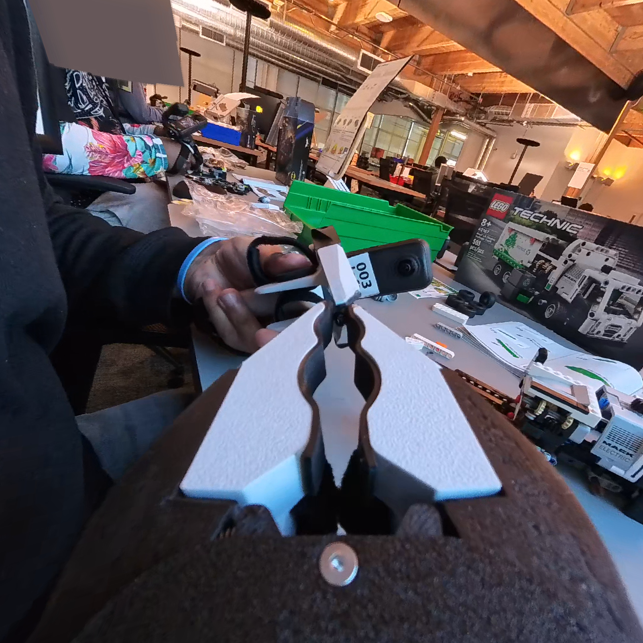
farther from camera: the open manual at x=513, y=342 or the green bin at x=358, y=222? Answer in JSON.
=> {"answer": "green bin"}
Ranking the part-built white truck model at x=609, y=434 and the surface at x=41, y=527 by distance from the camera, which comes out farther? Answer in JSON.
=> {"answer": "part-built white truck model at x=609, y=434"}
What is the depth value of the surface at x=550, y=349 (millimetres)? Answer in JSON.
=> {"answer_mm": 456}
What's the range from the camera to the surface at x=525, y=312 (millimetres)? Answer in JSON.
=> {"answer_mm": 581}
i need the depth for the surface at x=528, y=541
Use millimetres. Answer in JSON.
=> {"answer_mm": 51}
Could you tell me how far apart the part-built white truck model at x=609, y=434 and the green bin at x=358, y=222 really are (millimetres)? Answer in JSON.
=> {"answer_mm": 461}
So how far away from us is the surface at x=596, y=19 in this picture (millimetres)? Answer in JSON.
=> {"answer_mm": 4356}
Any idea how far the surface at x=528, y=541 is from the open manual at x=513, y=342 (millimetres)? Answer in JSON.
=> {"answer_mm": 467}
